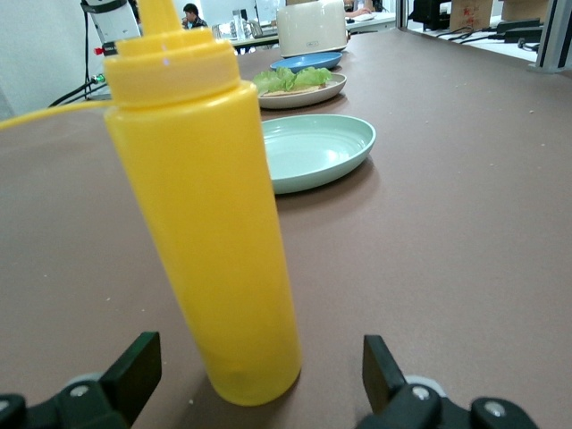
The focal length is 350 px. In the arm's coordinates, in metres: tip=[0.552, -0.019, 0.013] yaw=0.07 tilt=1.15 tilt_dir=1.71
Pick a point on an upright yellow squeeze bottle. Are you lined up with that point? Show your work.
Upright yellow squeeze bottle: pixel (210, 214)
Going straight down, the gripper lands at: (265, 341)
Offset right in the image ≈ 0.002 m
Offset up in the image ≈ -0.024 m (measured in the arm's xy plane; from this camera angle, the point appears above the landing spot)
Image right, in the arm's axes = (cos(yaw), sin(yaw)) = (cos(0.07), sin(0.07)) = (0.998, 0.070)
Image up, in the arm's axes = (-sin(yaw), cos(yaw)) = (-0.070, 0.998)
Move = offset right × image right + offset up × image up = 0.002 × (0.998, 0.070) + (-0.024) × (-0.070, 0.998) = (0.004, -0.024) m
Goal = tip + move = (0.552, -0.019) + (0.004, -0.024) = (0.556, -0.043) m
Length of the move = √(0.004² + (-0.024)²) = 0.024 m
Lined up (within 0.02 m)? 0.024 ≥ 0.02, so no
